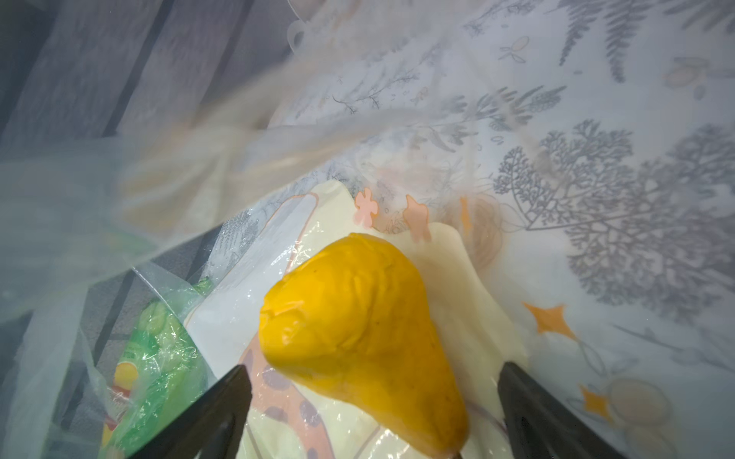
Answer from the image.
**Is the cream printed packet at pixel x=458, y=271 inside a full-height crop that spans from the image's right edge to the gripper?**
yes

**From the camera's view, which way would the cream printed packet at pixel x=458, y=271 have to be slid to move it toward the gripper, right or left?**
left

